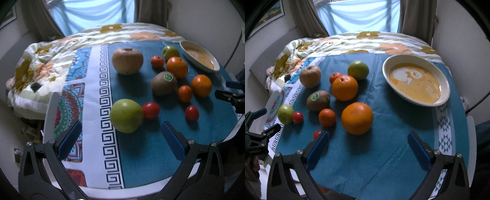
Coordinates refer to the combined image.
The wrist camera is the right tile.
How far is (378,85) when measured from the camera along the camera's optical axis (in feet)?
0.767

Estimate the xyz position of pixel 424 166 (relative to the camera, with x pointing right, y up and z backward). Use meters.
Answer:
(0.053, -0.057, -0.060)

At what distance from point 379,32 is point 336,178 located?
4.197 feet

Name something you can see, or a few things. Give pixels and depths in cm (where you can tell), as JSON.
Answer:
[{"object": "small tomato", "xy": [317, 133]}, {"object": "empty bowl", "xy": [445, 86], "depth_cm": 19.2}, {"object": "big orange", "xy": [357, 118], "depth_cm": 14.6}]

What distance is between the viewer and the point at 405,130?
0.560 ft

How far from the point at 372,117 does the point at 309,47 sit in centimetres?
123.0

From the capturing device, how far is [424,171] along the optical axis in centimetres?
12.2

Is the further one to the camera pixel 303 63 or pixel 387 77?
pixel 303 63

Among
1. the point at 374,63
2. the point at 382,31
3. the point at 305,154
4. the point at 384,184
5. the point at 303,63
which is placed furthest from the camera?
the point at 382,31

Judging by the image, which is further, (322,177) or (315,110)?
(315,110)

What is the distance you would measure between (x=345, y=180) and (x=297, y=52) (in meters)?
1.241

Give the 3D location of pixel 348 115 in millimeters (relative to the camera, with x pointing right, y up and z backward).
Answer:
(-32, -18, -151)

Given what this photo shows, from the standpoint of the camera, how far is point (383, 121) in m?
0.184

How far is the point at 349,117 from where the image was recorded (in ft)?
0.489

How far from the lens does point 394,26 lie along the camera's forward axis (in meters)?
1.042

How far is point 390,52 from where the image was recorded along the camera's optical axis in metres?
0.653

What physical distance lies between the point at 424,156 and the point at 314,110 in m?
0.215

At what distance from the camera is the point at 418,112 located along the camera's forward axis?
188mm
